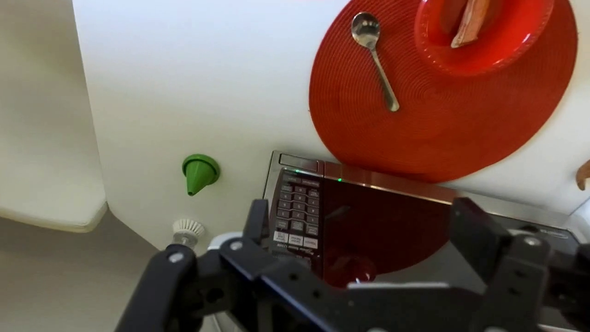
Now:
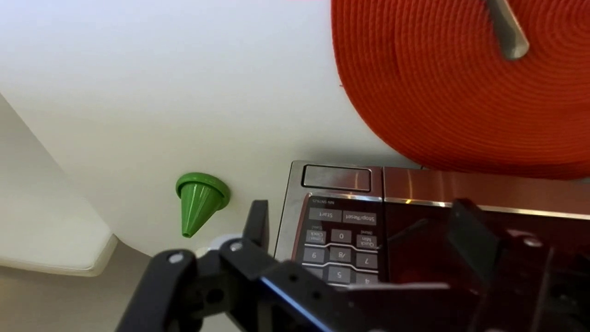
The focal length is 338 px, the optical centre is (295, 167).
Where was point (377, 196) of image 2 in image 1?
[321, 174]
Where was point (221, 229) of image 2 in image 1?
[201, 204]
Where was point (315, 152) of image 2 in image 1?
[285, 149]
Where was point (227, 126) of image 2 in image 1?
[234, 124]
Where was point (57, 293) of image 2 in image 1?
[21, 258]
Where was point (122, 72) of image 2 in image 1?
[180, 80]
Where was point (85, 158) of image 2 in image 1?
[119, 133]
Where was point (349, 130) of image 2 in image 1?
[308, 138]
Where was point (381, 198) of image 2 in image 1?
[323, 175]
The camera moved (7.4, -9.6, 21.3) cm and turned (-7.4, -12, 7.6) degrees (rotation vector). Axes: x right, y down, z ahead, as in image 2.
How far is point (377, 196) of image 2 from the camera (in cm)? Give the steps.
Match in image 1: (321, 174)
Lens distortion: small
Without the rotation = (321, 174) rotated by (7.4, 12, -7.6) degrees = (393, 121)
Parallax in y = 121 - 196 = -75 px
Pixels from centre = 121 - 167 = -46 px
Depth = (focal length × move down - pixels from centre × move ahead) / parallax = (338 × (-9.6) - (-46) × 21.3) / (-75) = (-3244.8 - (-979.8)) / (-75) = -2265 / (-75) = 30.2 cm
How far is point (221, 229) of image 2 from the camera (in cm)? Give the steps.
Match in image 1: (201, 204)
Lens distortion: small
Without the rotation = (201, 204) rotated by (7.4, 12, -7.6) degrees = (277, 167)
Parallax in y = 167 - 229 = -62 px
Pixels from centre = 167 - 167 = 0 px
Depth = (focal length × move down - pixels from centre × move ahead) / parallax = (338 × (-9.6) - 0 × 21.3) / (-62) = (-3244.8 - 0) / (-62) = -3244.8 / (-62) = 52.3 cm
